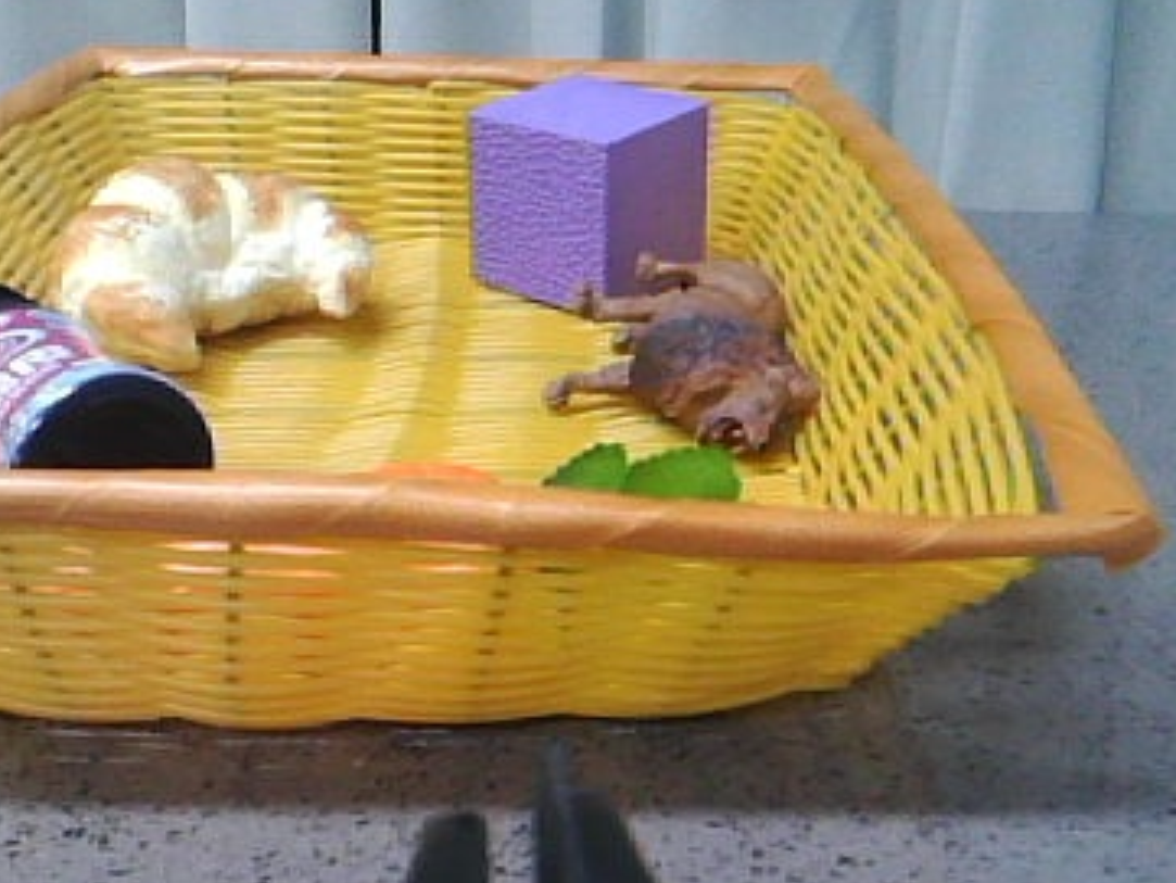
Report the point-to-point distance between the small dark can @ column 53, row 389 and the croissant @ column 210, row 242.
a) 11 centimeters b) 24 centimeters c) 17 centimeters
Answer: c
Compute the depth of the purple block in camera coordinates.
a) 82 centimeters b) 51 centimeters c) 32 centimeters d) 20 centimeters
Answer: b
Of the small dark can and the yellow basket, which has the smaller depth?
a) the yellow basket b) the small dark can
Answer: a
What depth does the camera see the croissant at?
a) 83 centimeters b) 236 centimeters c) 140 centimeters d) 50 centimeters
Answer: d
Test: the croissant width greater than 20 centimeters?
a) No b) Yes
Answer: a
